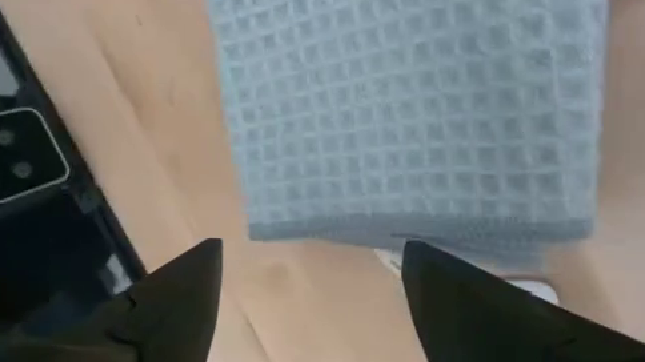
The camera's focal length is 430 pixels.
Input: Gripper-to-cloth @ column 412, row 48 alignment offset, please. Report lengths in mm. Tell me briefly.
Output: Shift 25 mm to the right and 48 mm up.
Input: What's the distance from my viewpoint to the cloth @ column 412, row 48 in mm? Tell me briefly.
Output: It's roughly 115 mm from the lens.
